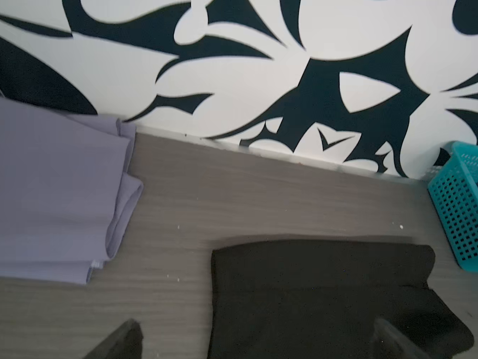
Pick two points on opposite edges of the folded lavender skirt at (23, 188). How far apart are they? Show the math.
Actual size: about 23.1 cm
Edges: (18, 277), (28, 105)
Apparent size = sqrt((28 - 18)^2 + (277 - 105)^2) = 172 px
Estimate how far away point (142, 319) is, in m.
0.299
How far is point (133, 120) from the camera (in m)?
0.437
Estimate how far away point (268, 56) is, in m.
0.357
